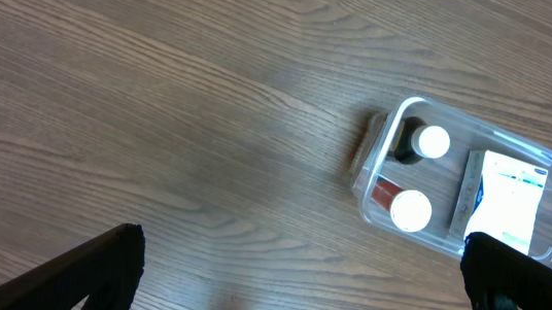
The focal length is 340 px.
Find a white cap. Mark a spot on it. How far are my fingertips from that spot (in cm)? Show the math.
Where the fingertips would meet: at (298, 244), depth ≈ 9.5 cm
White cap: at (411, 205), depth ≈ 27.4 cm
Forward = object depth − fingertip depth = 27.4 − 9.5 = 17.9 cm
Right of the fingertips ≈ 9.0 cm
Down from the fingertips ≈ 3.2 cm
Distance = √(forward² + right² + down²) = √(17.9² + 9.0² + 3.2²) = 20.3 cm
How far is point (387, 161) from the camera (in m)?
0.42
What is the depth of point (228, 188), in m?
0.40
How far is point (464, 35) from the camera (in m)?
0.43
